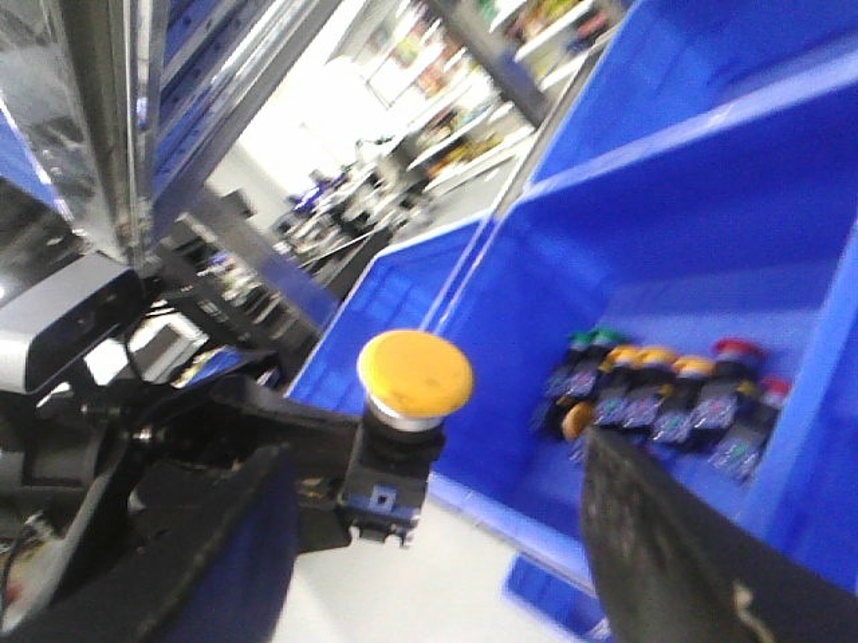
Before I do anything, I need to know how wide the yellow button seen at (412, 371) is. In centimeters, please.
3.6
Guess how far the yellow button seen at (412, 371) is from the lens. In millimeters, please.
205
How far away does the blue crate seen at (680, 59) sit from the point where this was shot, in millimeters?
794
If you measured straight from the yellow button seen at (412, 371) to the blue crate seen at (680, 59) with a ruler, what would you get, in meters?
0.735
